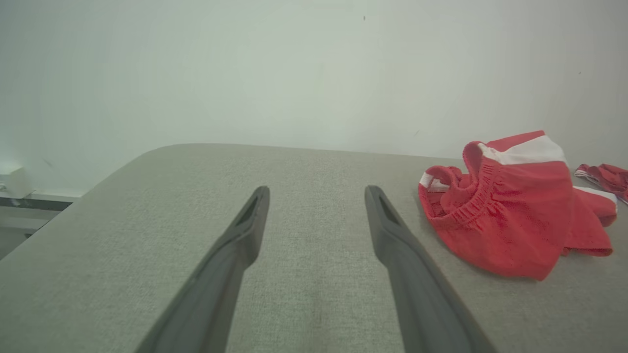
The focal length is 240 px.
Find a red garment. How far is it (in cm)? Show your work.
Location: (509, 212)
Opposite edges: (494, 141), (545, 276)
Span in the image = sqrt((545 - 494)^2 + (276 - 141)^2) = 144 px
Actual span ≈ 14.4 cm
Depth = focal length * actual span / span in the image = 240 * 14.4 / 144 = 24.0 cm
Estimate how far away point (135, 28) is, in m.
0.497
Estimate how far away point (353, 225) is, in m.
0.268
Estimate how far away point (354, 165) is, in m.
0.398
